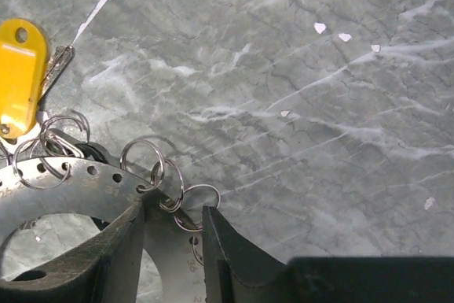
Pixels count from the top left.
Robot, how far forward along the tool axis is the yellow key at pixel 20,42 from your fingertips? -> 0.045 metres
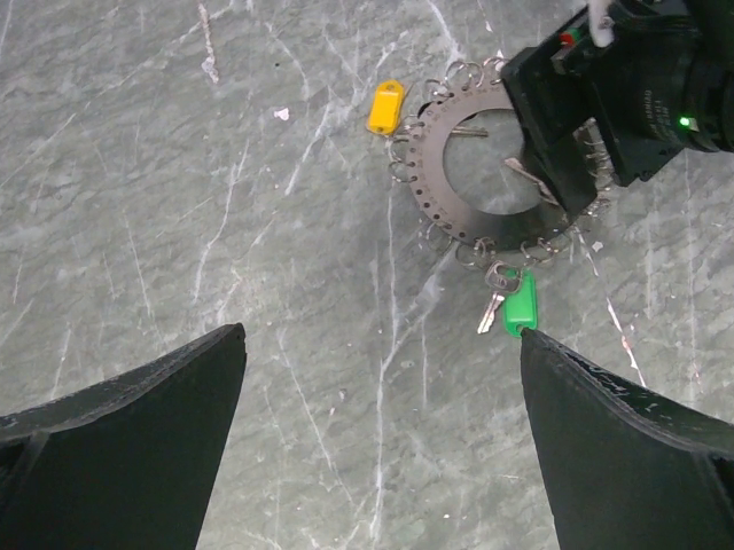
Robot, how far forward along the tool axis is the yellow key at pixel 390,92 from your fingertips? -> 0.276 metres
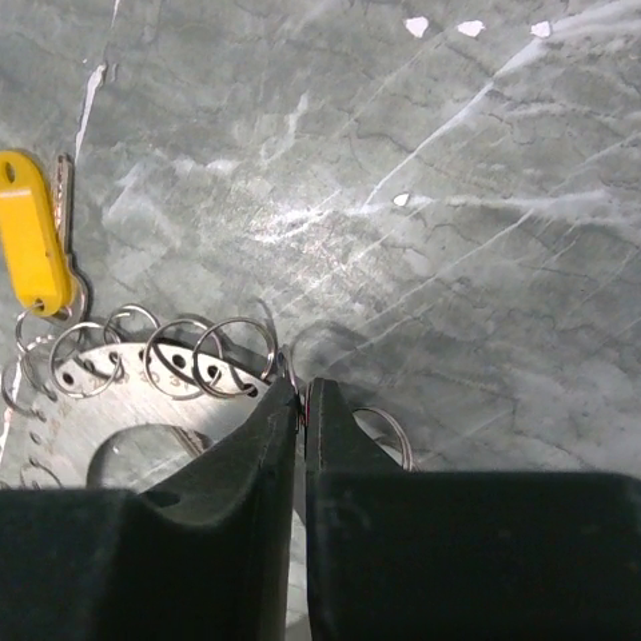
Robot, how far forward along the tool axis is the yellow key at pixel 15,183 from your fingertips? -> 0.053 metres
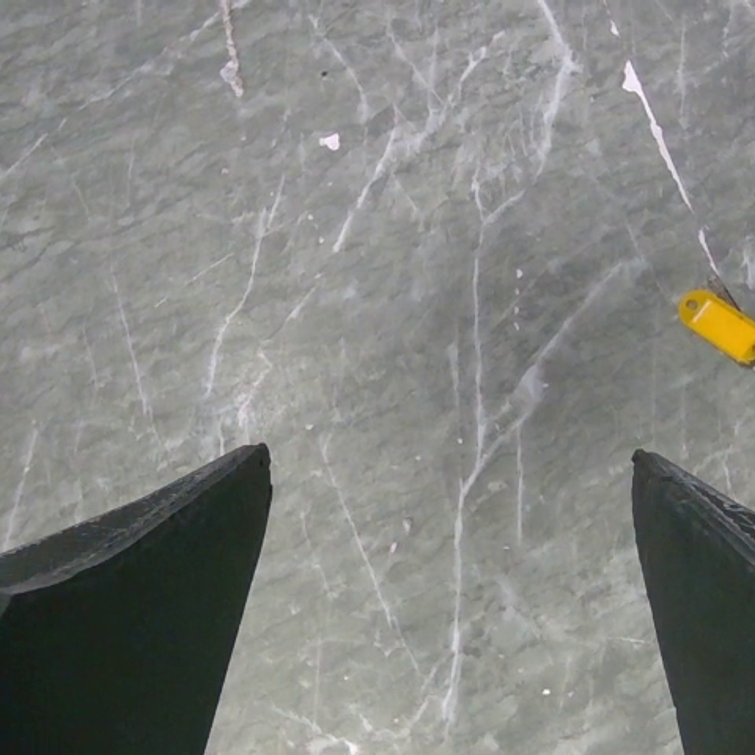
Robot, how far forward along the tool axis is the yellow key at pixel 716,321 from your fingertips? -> 0.166 metres
